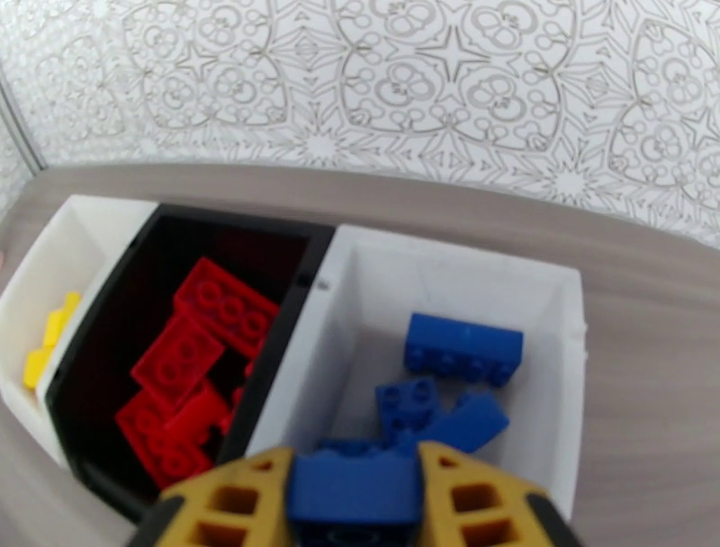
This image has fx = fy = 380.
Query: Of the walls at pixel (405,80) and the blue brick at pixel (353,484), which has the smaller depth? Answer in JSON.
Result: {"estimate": "blue brick"}
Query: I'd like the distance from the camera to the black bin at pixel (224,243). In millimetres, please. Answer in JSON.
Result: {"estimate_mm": 202}
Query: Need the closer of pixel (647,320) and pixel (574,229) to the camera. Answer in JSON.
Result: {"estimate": "pixel (647,320)"}
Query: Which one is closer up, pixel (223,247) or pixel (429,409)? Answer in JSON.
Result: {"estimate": "pixel (429,409)"}
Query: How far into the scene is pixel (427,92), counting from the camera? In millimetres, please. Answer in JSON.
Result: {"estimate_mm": 280}
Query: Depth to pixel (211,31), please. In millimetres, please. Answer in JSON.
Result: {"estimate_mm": 269}
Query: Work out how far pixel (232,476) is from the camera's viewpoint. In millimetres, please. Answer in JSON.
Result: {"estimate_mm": 70}
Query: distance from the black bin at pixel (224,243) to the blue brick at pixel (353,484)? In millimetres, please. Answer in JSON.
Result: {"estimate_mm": 160}
